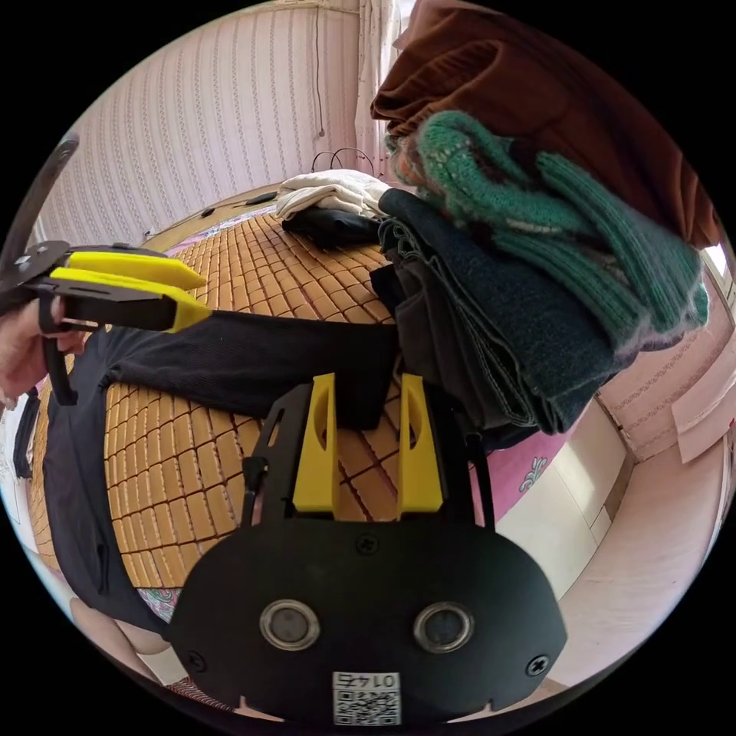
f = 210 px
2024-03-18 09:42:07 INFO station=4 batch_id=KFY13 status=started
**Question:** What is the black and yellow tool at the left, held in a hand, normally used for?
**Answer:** It is used for gripping and picking things up.

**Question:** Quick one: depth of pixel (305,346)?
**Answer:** About 0.170 metres.

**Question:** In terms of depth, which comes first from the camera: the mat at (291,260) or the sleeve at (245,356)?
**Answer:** The sleeve.

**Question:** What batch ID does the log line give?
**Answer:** KFY13

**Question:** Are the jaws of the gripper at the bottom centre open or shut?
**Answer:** Open

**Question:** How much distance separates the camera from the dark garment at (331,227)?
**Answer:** About 0.284 metres.

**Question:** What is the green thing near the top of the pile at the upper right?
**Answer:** A knitted garment

